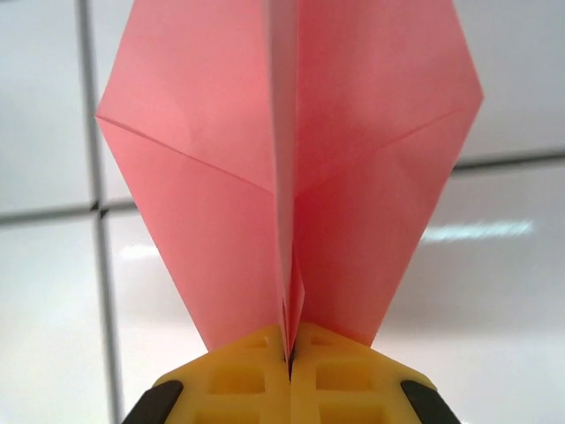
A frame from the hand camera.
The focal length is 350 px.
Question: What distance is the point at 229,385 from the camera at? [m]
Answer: around 0.072 m

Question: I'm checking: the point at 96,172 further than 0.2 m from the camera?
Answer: no

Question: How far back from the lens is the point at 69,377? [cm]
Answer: around 14.6 cm

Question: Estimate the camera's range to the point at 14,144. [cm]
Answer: around 15.2 cm

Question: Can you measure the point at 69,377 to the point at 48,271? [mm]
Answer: around 46 mm

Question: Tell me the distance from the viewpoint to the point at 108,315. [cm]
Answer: around 14.4 cm

